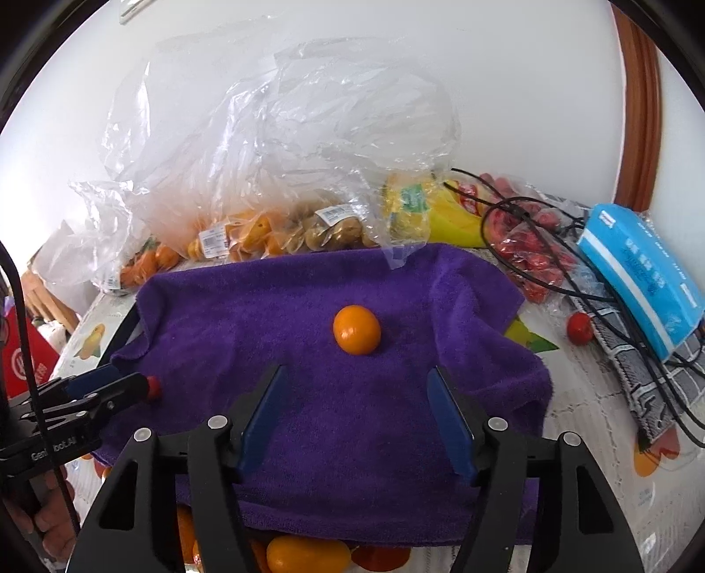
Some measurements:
Q1. How far off is point <398, 468> from whoever took this picture (cm)? Answer in a sentence.
A1. Looking through the camera, point <398, 468> is about 13.0 cm away.

Q2. What's the depth to point <462, 420> (cm)? Answer in a sentence.
A2. The camera depth at point <462, 420> is 7.6 cm.

Q3. Relative to the camera, is point <279, 184> farther off than point <177, 384>?
A3. Yes.

Q4. What's the camera depth reading for point <304, 275> (cm)? Answer in a sentence.
A4. The z-distance from the camera to point <304, 275> is 24.1 cm.

Q5. Depth comparison between point <568, 280> and point <323, 207>: which is farther? Answer in a sentence.
A5. Between point <568, 280> and point <323, 207>, the object deeper in the scene is point <323, 207>.

